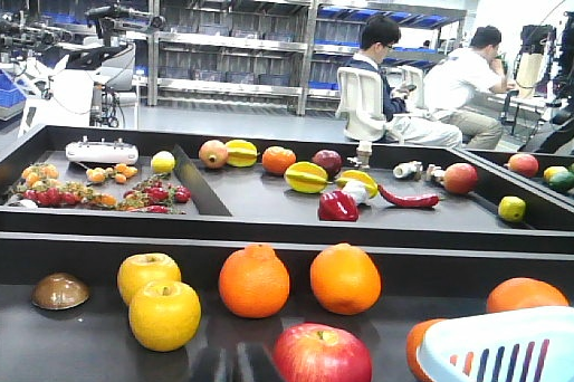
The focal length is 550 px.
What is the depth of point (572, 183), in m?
1.492
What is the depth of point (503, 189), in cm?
133.1
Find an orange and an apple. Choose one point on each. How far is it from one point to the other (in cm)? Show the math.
Orange: at (252, 274), depth ≈ 70.2 cm
Apple: at (323, 362), depth ≈ 51.3 cm
Offset across the image ≈ 9.4 cm
Depth offset = 70.2 - 51.3 = 18.9 cm
Straight-line distance = √(offset across the image² + depth offset²) = √(9.4² + 18.9²) = 21.1 cm
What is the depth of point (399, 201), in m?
1.263
